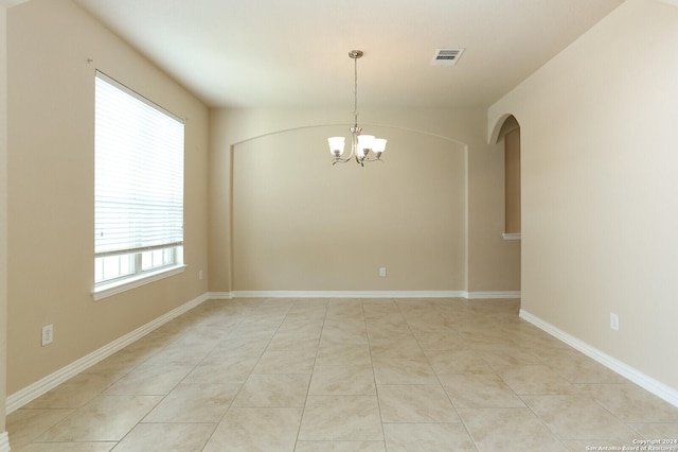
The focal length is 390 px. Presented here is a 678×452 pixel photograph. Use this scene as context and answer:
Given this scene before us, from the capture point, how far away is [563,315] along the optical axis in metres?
3.71

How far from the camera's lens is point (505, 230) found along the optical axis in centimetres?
570

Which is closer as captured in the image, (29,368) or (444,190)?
(29,368)

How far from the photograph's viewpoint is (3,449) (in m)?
1.87

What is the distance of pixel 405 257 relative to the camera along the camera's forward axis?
574cm

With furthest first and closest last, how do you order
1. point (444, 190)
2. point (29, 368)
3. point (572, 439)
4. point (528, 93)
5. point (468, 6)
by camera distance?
point (444, 190)
point (528, 93)
point (468, 6)
point (29, 368)
point (572, 439)

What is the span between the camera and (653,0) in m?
2.50

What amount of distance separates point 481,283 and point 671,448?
374 centimetres

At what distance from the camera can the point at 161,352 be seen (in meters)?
3.37

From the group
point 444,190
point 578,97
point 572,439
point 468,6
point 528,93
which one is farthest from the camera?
point 444,190

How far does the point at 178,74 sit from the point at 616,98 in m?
4.13

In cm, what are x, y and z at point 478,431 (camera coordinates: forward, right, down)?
(210, 75, 110)

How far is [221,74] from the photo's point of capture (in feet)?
14.1

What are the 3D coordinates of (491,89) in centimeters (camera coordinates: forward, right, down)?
(474, 183, -164)

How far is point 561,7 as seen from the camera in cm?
290

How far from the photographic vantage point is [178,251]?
481 centimetres

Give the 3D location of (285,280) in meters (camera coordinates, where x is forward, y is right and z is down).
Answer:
(5.74, -0.78, 0.80)

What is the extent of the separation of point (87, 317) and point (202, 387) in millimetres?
1143

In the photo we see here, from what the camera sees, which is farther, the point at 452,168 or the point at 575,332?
the point at 452,168

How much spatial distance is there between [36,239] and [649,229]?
4028mm

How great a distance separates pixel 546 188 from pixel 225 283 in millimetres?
4277

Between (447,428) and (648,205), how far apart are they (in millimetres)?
2015
